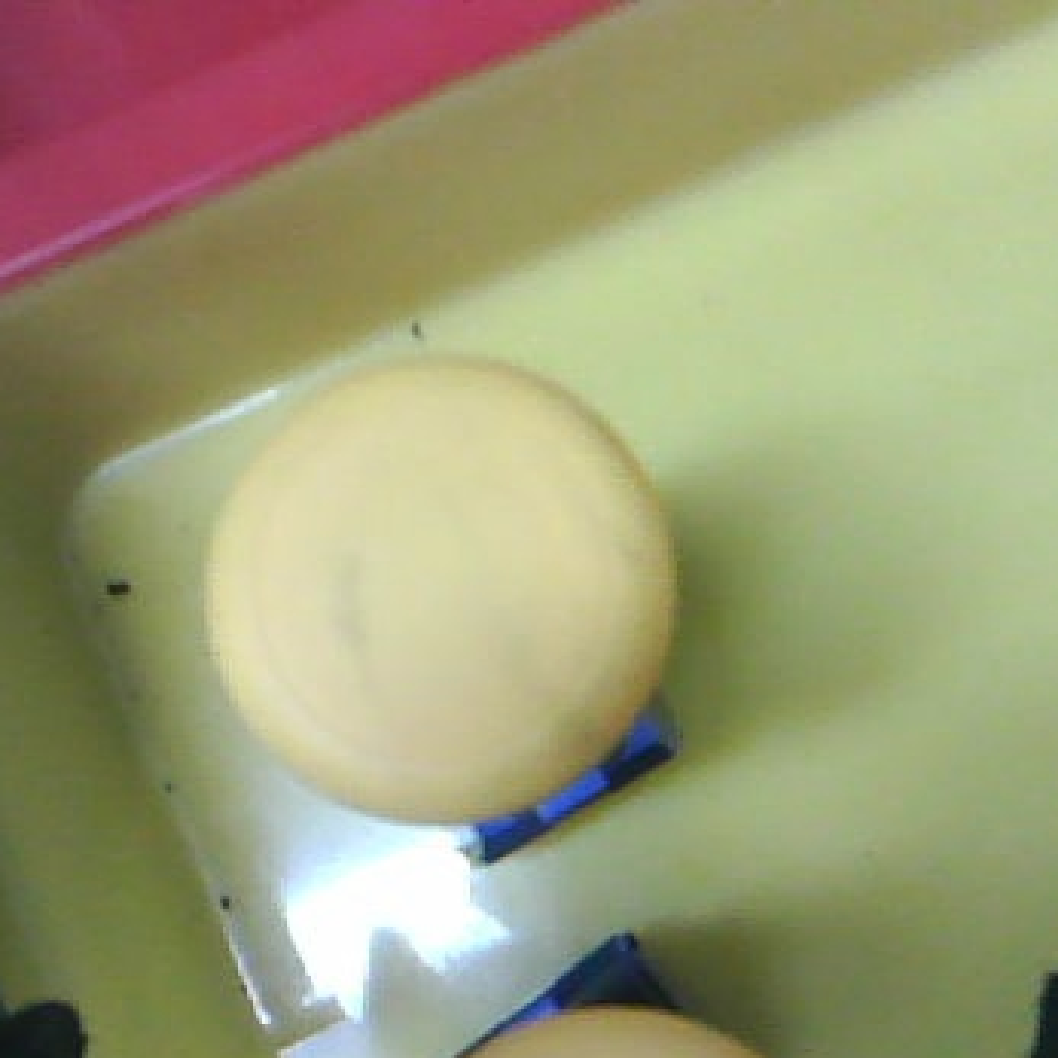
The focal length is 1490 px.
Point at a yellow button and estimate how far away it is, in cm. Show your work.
Location: (443, 562)
Edge pixels: (278, 754), (606, 426)
Apparent size = sqrt((606 - 278)**2 + (754 - 426)**2) = 464 px
Actual size ~ 3.7 cm
Distance from the camera = focal length * actual size / apparent size = 1490 * 3.7 / 464 = 11.9 cm
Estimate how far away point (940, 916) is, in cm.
18.5
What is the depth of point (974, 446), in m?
0.192
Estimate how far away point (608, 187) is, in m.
0.195
